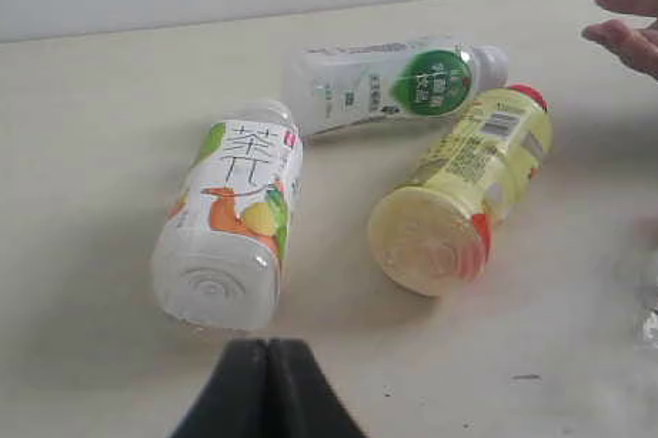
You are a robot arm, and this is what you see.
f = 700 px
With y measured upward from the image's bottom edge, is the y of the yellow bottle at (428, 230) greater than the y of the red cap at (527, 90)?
No.
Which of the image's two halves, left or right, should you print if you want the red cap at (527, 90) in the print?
Right.
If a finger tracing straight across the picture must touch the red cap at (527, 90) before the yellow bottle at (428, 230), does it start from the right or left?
Right.
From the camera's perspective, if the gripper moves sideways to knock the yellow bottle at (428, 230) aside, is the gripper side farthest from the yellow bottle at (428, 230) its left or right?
Left.
